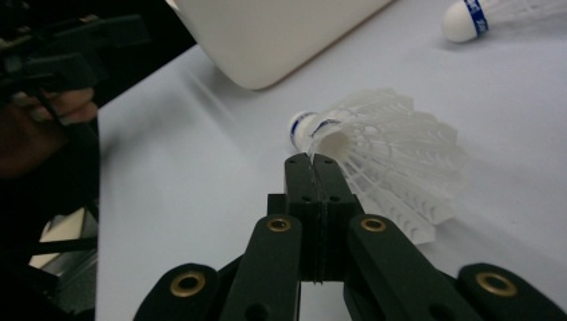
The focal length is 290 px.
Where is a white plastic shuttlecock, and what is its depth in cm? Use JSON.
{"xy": [396, 153], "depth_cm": 13.2}
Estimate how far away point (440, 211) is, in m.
0.108
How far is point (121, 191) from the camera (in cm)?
26.3
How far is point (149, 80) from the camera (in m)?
0.453
